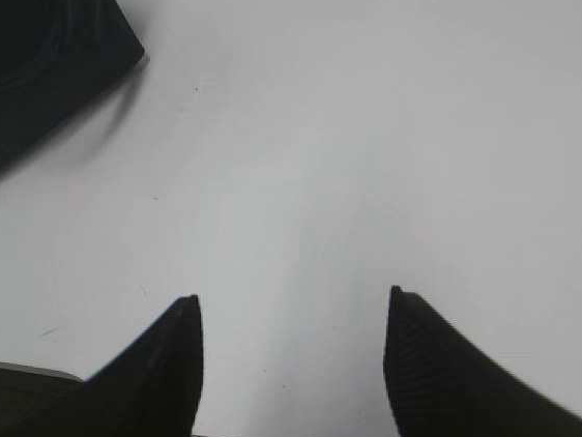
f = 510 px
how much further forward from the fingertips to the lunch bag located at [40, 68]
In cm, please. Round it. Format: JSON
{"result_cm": 29}

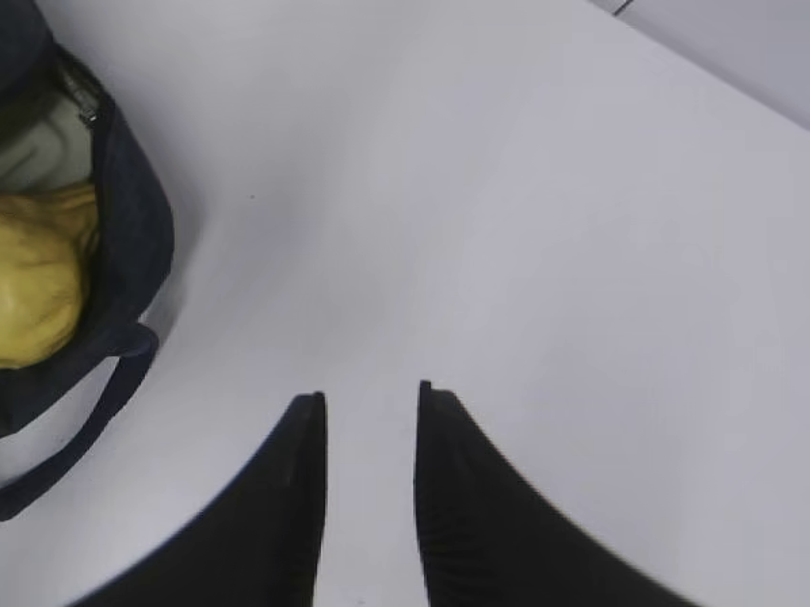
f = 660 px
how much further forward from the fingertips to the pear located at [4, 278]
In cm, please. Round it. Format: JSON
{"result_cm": 13}

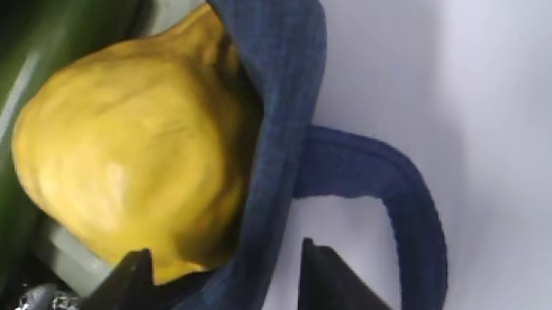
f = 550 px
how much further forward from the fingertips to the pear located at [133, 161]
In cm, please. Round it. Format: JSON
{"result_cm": 2}

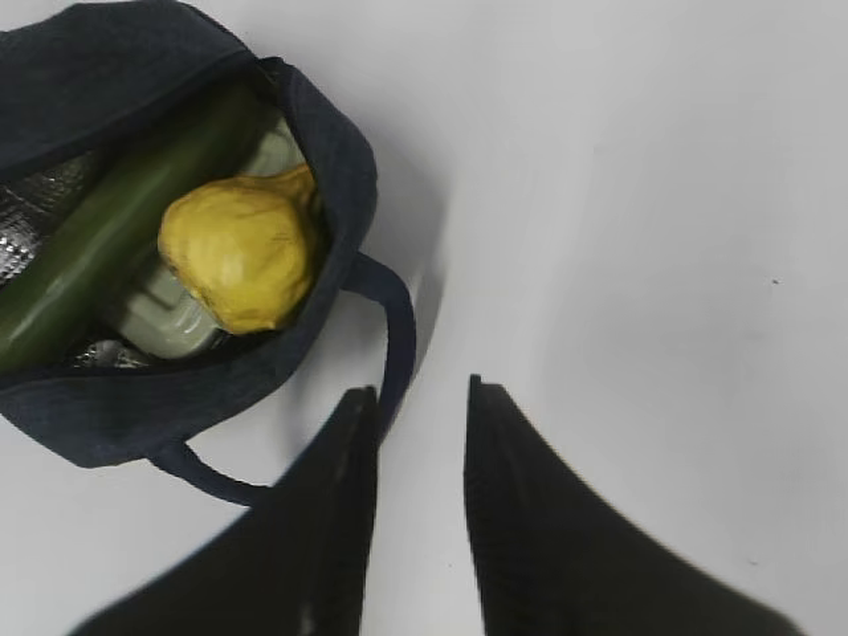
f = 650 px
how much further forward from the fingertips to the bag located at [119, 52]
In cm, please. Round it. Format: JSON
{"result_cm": 20}

